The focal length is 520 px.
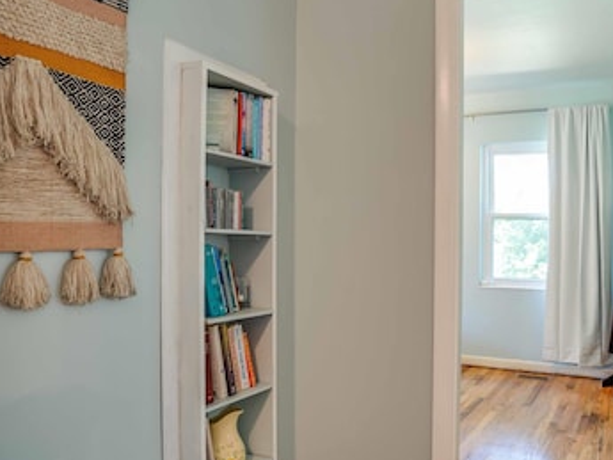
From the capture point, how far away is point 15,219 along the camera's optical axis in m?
1.29

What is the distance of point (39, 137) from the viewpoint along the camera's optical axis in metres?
1.30

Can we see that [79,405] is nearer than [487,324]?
Yes

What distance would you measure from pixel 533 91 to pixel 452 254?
337cm

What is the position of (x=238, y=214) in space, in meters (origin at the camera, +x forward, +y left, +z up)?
(1.83, 0.21, 0.05)

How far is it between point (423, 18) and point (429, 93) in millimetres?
278

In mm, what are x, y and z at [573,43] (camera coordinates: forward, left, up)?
(3295, -1801, 1265)

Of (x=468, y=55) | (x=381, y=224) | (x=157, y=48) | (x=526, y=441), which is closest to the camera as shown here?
(x=157, y=48)

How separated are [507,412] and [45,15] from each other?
3461 mm

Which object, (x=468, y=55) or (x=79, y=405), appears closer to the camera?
(x=79, y=405)

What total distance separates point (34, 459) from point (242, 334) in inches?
26.4

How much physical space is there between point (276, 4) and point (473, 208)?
129 inches

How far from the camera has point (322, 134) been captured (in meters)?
2.10

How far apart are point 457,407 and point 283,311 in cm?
76

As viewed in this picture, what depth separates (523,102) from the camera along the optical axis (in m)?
4.55

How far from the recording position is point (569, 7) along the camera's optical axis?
276cm

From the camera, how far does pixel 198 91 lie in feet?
5.34

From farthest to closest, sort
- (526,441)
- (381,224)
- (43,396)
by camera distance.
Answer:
(526,441) → (381,224) → (43,396)

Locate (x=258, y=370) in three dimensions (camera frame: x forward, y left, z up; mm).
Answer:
(1917, 158, -503)

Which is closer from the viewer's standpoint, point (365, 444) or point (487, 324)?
point (365, 444)

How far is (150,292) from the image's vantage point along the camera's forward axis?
5.22 ft

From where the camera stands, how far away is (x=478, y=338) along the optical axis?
4.77 meters

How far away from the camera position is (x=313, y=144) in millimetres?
2124
